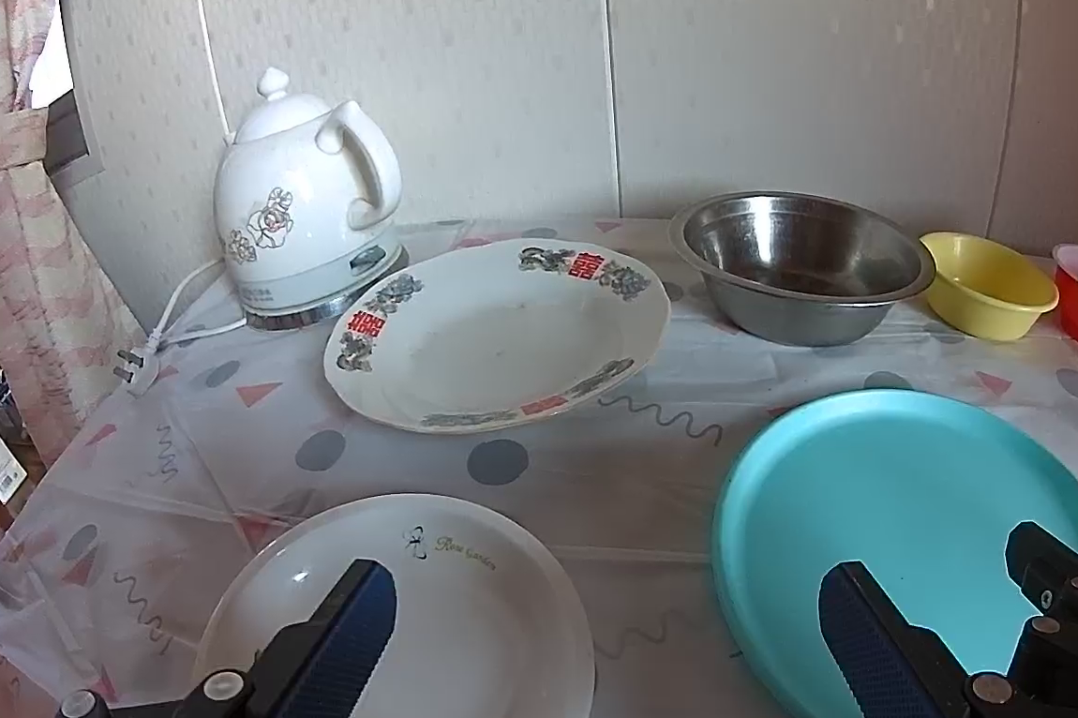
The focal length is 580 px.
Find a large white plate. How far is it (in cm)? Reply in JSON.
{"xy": [499, 340], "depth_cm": 35.9}
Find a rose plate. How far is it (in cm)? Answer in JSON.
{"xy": [442, 650], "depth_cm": 19.8}
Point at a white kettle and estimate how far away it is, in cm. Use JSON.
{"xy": [302, 218], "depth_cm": 35.7}
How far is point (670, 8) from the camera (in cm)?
39.4
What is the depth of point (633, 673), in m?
0.192
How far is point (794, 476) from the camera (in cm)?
25.8
